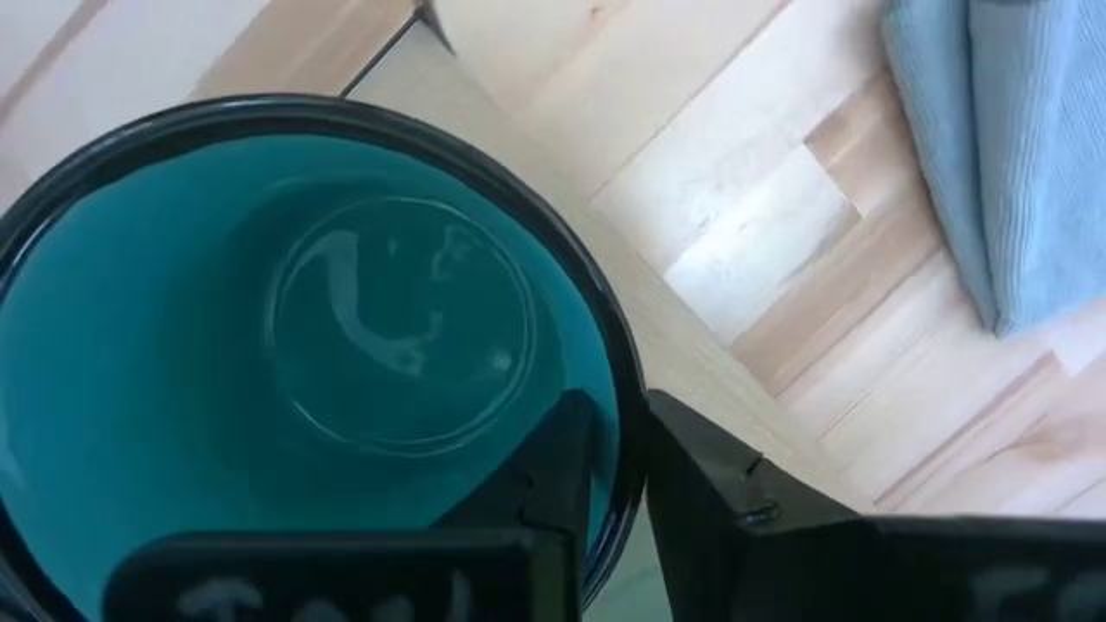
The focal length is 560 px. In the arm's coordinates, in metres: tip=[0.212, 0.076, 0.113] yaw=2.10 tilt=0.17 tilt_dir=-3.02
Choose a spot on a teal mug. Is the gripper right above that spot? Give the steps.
Teal mug: at (261, 380)
Spot straight below the gripper: (609, 410)
Gap right in the picture ~ -0.088 m
Gap up in the picture ~ -0.009 m (measured in the arm's xy plane; from this camera angle, the point appears above the landing spot)
Picture right, in the arm's axes = (cos(yaw), sin(yaw)) = (cos(2.10), sin(2.10)) = (-0.505, 0.863)
Picture up, in the arm's axes = (-sin(yaw), cos(yaw)) = (-0.863, -0.505)
Move = gap right * picture right + gap up * picture up = -0.088 * (-0.505, 0.863) + (-0.009) * (-0.863, -0.505) = (0.052, -0.071) m
Target = tip + move = (0.212, 0.076) + (0.052, -0.071) = (0.264, 0.005) m
Distance to move = sqrt(0.052**2 + (-0.071)**2) = 0.088 m
Lined up (within 0.02 m)? 0.088 >= 0.02, so no
